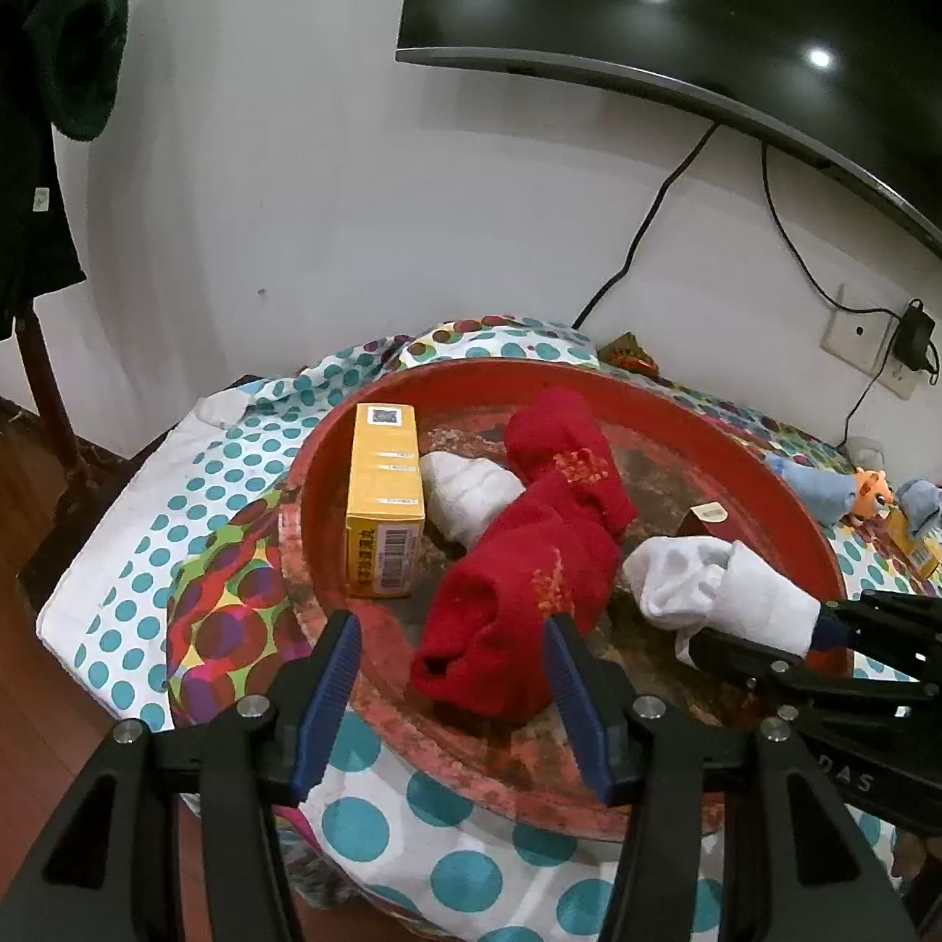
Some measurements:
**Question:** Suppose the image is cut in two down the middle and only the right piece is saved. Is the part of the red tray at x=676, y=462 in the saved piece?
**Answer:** Yes.

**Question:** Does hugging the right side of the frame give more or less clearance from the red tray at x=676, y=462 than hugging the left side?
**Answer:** Less.

